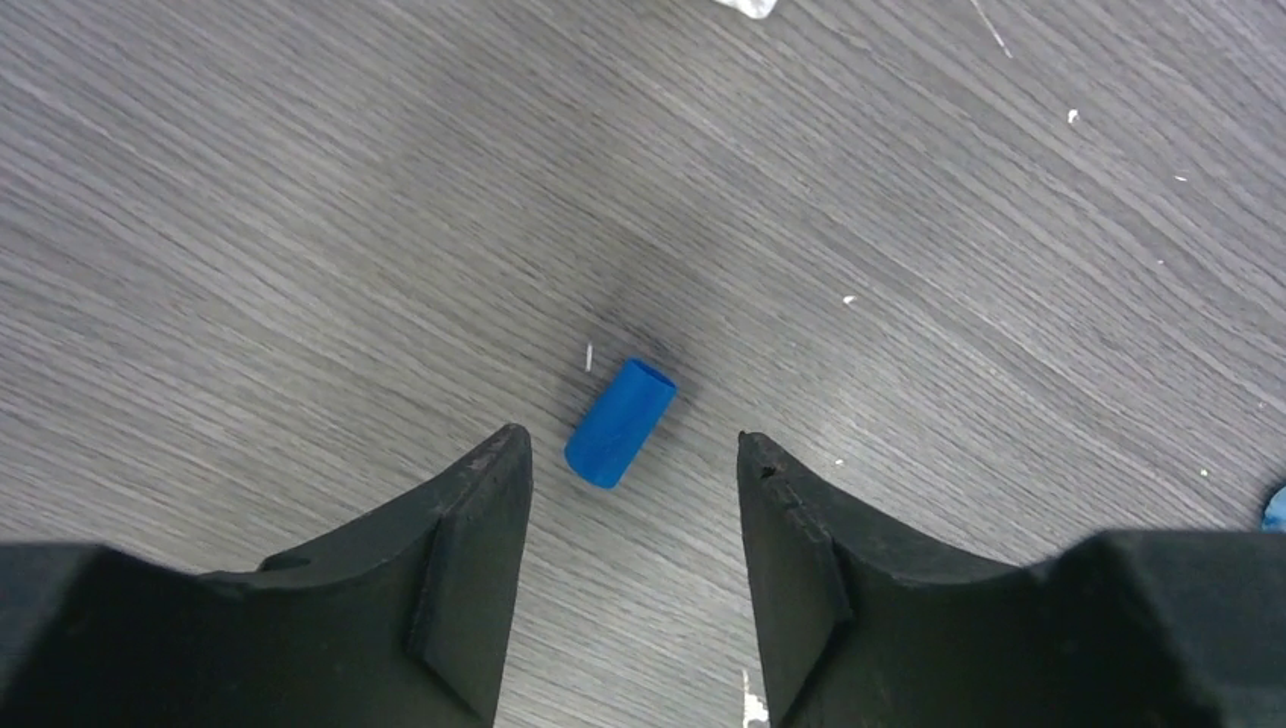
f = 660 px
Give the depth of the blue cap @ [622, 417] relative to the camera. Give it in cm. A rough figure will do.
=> 16 cm from the camera.
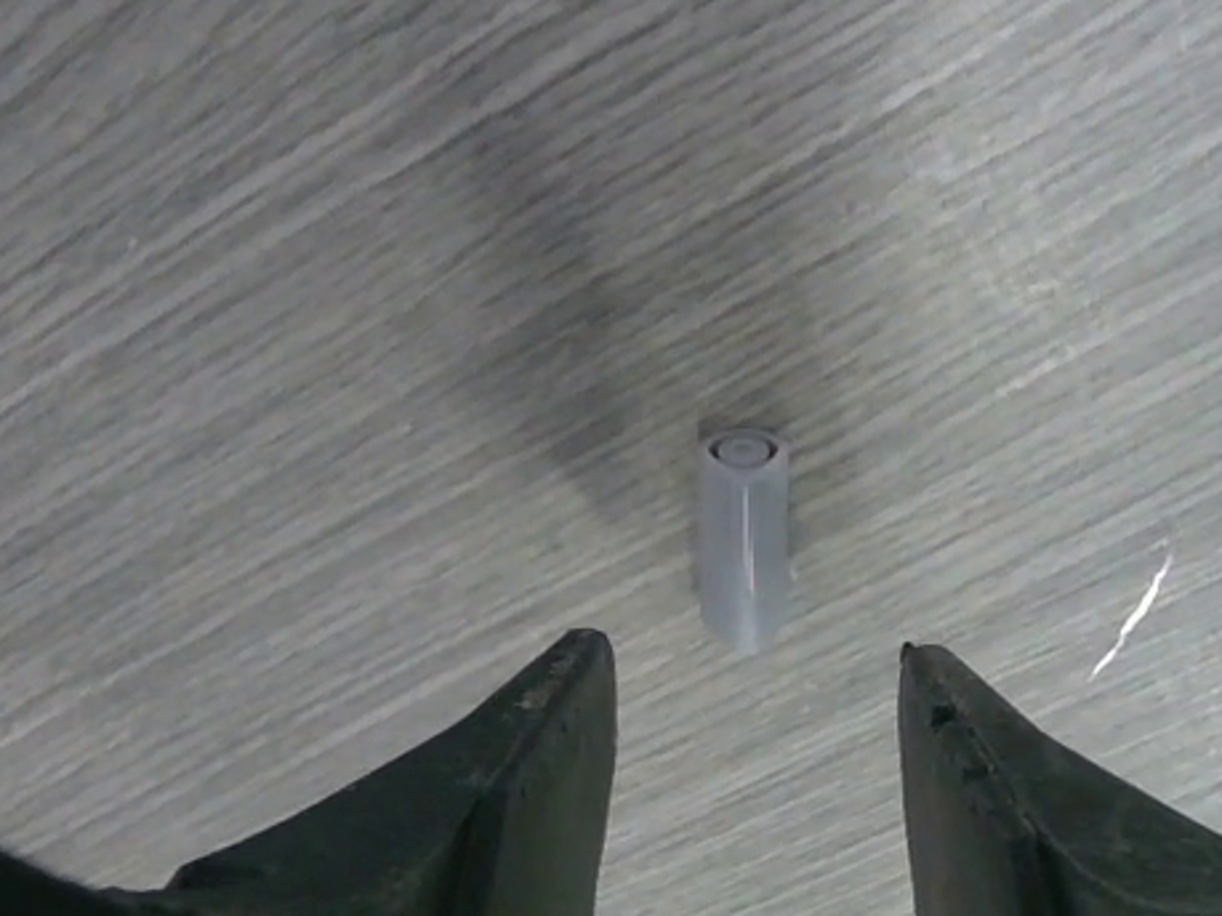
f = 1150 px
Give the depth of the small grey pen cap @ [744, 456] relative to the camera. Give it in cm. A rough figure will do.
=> 15 cm from the camera.
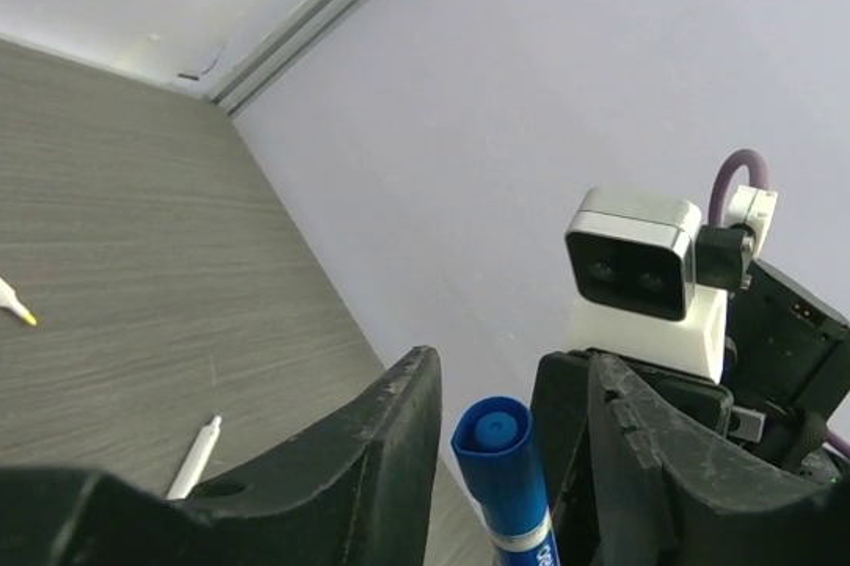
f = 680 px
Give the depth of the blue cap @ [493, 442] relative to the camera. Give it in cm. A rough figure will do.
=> 13 cm from the camera.
